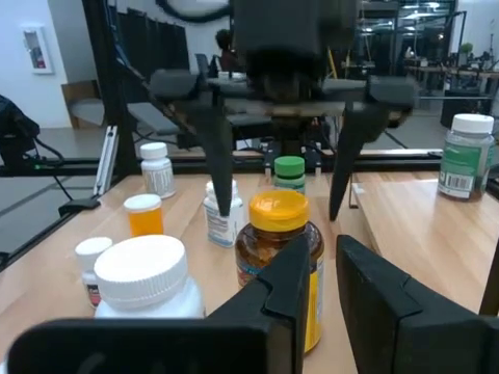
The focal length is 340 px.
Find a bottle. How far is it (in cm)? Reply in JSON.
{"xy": [149, 289], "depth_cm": 18.6}
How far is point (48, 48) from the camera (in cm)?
415.0
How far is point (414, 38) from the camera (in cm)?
433.0
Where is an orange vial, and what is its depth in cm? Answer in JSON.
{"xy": [142, 206], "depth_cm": 42.6}
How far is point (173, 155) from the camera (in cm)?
82.8
